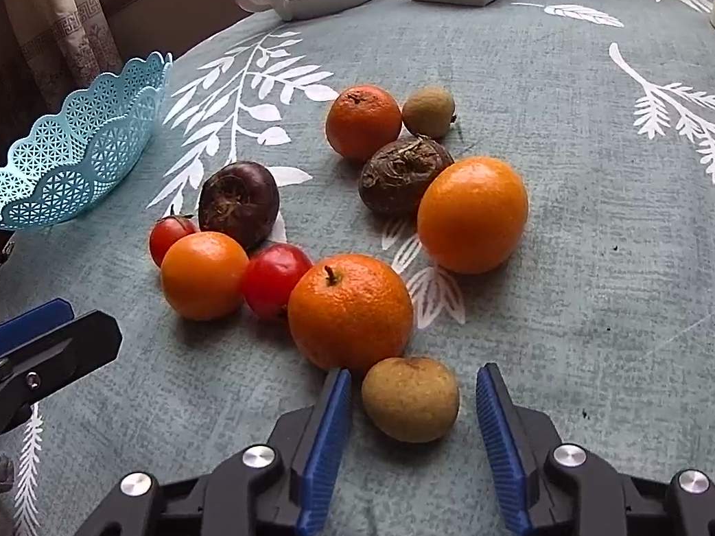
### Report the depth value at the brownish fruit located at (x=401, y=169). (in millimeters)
~169 millimeters

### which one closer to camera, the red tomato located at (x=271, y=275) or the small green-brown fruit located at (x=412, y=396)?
the small green-brown fruit

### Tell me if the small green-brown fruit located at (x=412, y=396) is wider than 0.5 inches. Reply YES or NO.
YES

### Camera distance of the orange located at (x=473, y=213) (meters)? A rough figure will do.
~0.14 meters

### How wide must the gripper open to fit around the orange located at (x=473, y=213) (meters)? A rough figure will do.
~0.04 meters

